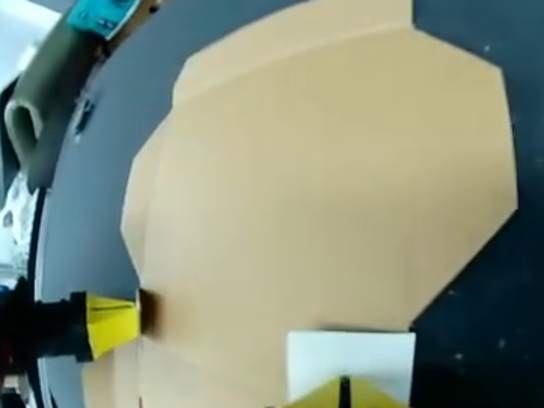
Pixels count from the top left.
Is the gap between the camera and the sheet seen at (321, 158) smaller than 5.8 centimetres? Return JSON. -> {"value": false}
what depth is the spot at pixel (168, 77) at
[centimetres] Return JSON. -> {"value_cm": 28.2}
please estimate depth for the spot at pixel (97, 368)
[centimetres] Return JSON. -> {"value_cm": 22.5}
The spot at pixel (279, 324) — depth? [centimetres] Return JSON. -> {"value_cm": 12.9}
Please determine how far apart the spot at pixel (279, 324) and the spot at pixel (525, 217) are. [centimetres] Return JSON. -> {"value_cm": 10.6}
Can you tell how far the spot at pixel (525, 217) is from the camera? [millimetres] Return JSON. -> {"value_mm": 79}
